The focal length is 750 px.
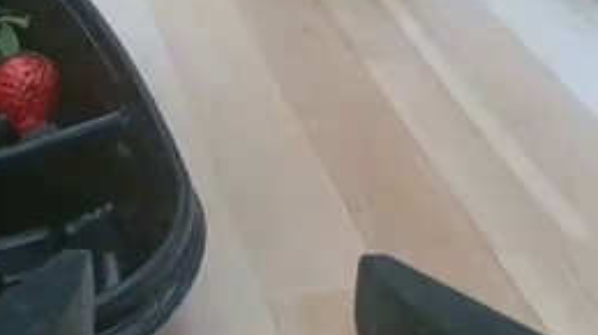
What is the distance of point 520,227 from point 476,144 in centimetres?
5.1

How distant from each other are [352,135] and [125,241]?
0.415 ft

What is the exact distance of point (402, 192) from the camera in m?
0.326

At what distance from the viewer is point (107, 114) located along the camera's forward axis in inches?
11.19

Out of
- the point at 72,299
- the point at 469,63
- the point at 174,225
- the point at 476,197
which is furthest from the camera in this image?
the point at 469,63

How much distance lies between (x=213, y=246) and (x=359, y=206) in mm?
64

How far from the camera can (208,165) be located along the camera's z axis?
0.321m

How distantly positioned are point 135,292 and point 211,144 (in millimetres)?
134

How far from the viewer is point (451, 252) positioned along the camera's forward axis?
0.305m

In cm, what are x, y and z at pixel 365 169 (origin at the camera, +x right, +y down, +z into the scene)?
(2.7, 0.1, 33.4)

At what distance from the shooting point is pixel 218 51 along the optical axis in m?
0.386

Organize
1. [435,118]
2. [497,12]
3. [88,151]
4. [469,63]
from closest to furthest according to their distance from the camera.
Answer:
[88,151] → [435,118] → [469,63] → [497,12]

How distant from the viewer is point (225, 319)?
261 mm

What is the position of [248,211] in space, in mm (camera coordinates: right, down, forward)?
(-21, 18, 304)

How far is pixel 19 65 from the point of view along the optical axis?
0.988 feet

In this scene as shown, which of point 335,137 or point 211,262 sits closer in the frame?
point 211,262

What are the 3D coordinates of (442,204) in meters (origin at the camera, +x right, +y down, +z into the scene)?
(0.056, 0.015, 0.325)

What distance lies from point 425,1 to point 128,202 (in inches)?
9.84

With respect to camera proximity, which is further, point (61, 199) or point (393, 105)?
point (393, 105)

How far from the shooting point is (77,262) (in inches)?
4.05

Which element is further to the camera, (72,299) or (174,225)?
(174,225)

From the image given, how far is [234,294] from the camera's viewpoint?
27.0 centimetres
